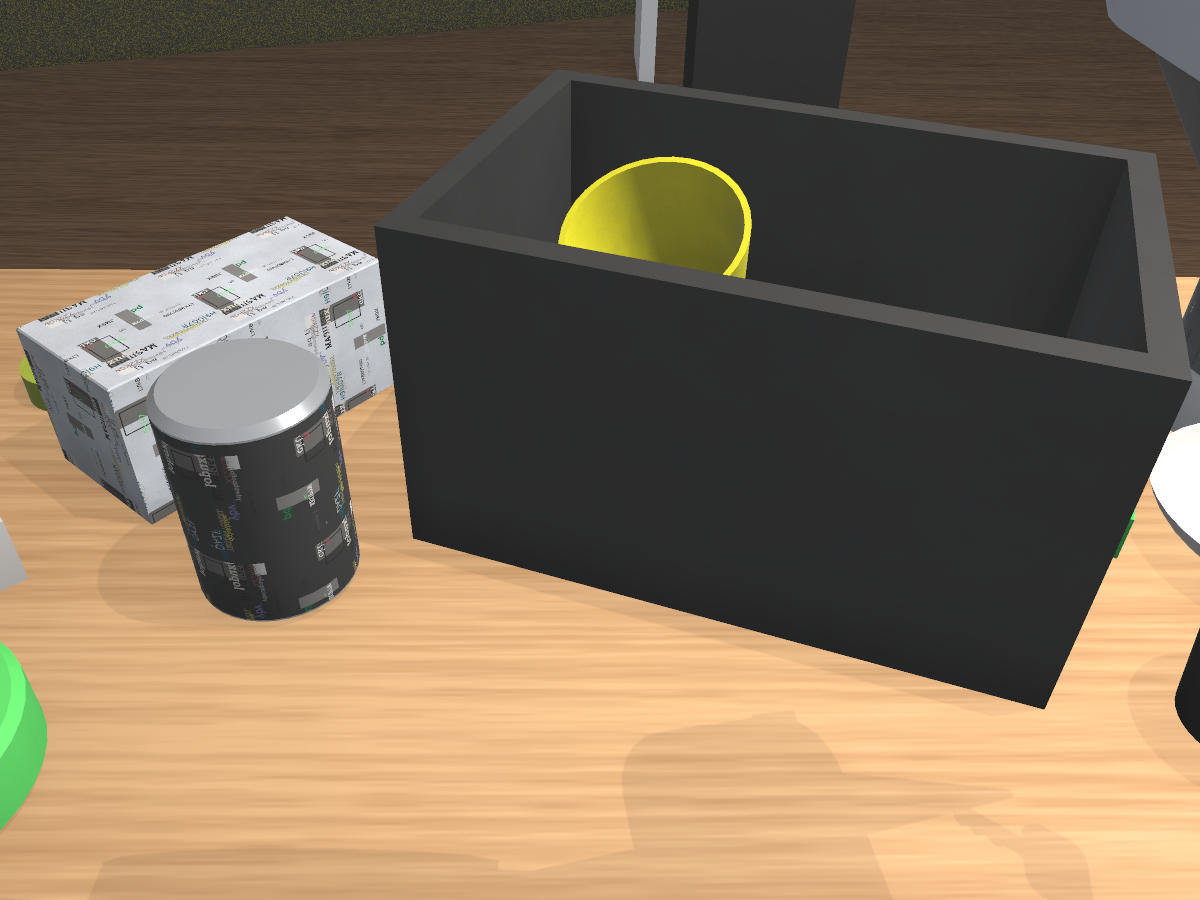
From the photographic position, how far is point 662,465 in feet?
1.44

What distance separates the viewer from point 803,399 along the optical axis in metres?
0.40

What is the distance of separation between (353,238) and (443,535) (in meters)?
1.68

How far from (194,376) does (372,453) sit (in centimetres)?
14.8

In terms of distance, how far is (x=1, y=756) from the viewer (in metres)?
0.38

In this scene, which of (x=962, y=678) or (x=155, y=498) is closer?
(x=962, y=678)

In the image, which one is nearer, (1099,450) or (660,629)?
(1099,450)

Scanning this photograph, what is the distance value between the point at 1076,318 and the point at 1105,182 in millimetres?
67

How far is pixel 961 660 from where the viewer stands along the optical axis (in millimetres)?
446

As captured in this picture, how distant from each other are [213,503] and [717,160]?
12.04 inches

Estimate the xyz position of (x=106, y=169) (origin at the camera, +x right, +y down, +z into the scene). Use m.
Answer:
(-1.086, -0.617, 2.305)

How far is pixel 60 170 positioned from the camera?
229.6cm

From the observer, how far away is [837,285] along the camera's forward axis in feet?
1.87

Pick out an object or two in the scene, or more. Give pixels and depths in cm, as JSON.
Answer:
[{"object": "can", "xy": [257, 476], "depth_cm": 42.2}]

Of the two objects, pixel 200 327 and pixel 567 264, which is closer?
pixel 567 264

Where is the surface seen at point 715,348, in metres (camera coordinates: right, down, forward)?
(0.044, -0.038, 0.396)

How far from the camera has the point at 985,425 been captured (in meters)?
0.38

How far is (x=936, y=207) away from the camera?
1.726ft
